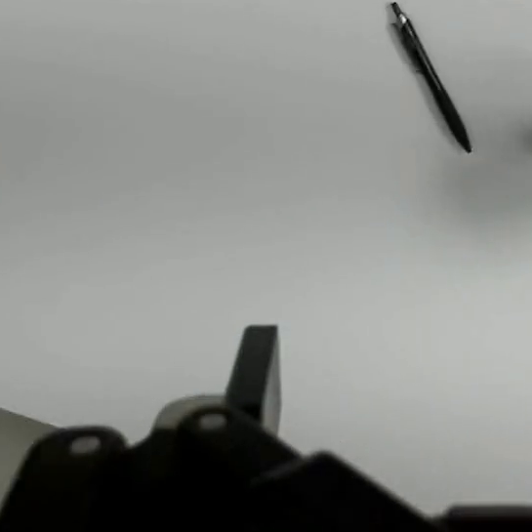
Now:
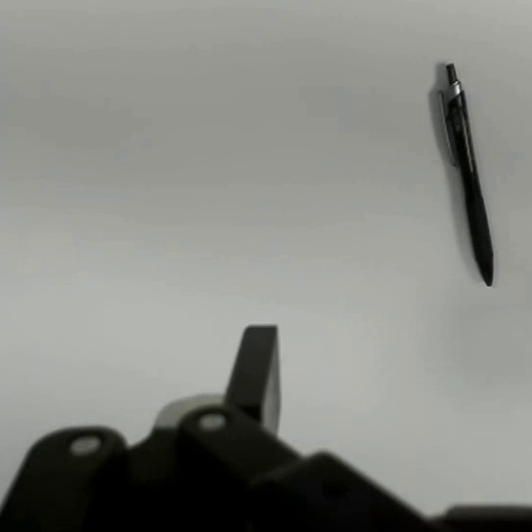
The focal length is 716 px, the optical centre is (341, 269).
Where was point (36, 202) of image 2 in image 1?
[140, 182]
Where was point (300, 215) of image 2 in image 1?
[321, 140]
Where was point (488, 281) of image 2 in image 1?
[468, 149]
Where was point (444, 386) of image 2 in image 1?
[462, 236]
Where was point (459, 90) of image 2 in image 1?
[405, 19]
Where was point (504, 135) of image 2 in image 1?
[447, 40]
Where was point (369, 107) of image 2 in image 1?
[346, 49]
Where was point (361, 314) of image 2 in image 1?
[386, 200]
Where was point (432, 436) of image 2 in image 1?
[465, 276]
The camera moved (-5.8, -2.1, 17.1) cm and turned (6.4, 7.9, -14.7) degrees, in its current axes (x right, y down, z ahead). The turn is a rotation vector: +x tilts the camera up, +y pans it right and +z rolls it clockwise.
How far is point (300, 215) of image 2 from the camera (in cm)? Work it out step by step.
In image 1: (321, 140)
Lens distortion: small
With the camera's turn undone = (321, 140) rotated by (-6.4, -7.9, 14.7) degrees = (246, 206)
Disparity in x = 246 - 300 = -54 px
Pixels from centre = 246 - 341 = -95 px
Depth = (focal length * move right - pixels from centre * move ahead) / disparity = (716 * (-5.8) - (-95) * 17.1) / (-54) = (-4152.8 - (-1624.5)) / (-54) = -2528.3 / (-54) = 46.8 cm
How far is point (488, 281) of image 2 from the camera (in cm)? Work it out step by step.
In image 1: (468, 149)
Lens distortion: small
With the camera's turn undone = (468, 149) rotated by (-6.4, -7.9, 14.7) degrees = (384, 253)
Disparity in x = 384 - 488 = -104 px
Pixels from centre = 384 - 341 = 43 px
Depth = (focal length * move right - pixels from centre * move ahead) / disparity = (716 * (-5.8) - 43 * 17.1) / (-104) = (-4152.8 - 735.3) / (-104) = -4888.1 / (-104) = 47.0 cm
